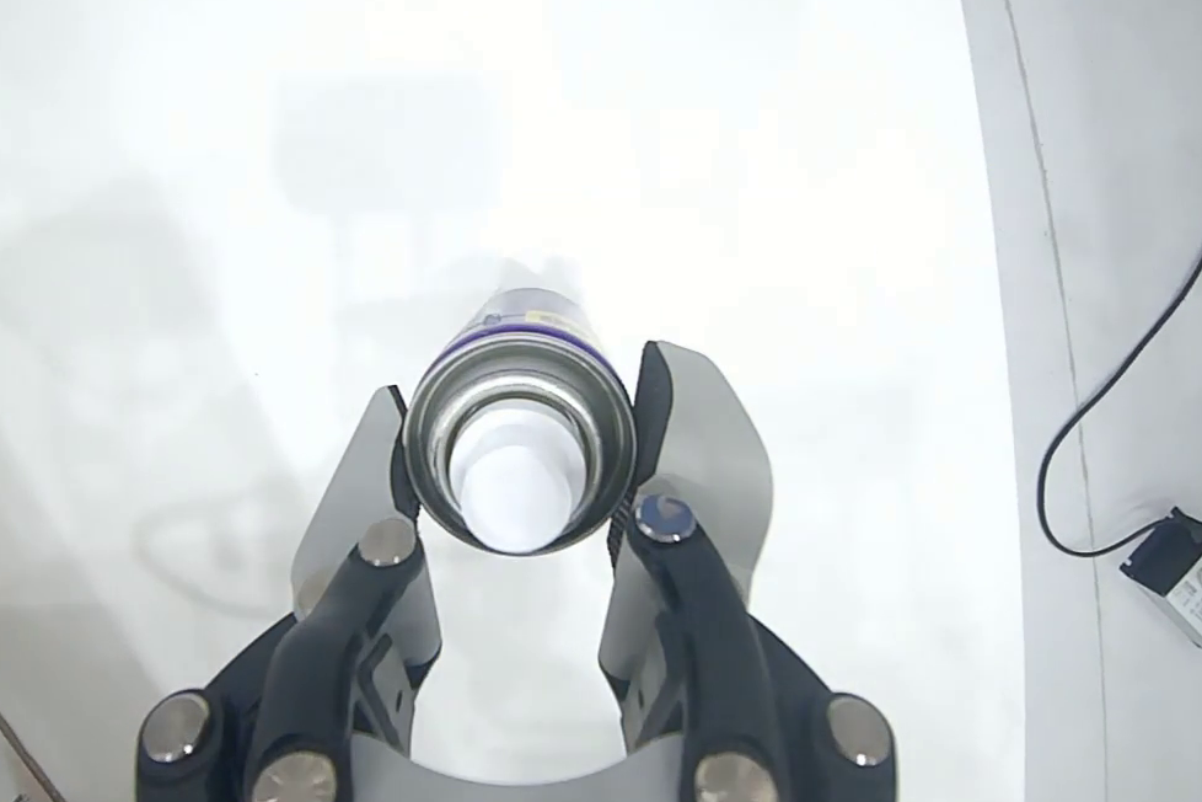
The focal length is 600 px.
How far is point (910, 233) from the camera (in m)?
0.187
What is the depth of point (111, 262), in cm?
19.2
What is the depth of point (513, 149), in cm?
18.2
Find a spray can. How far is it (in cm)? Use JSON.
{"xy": [520, 448], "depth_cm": 8.1}
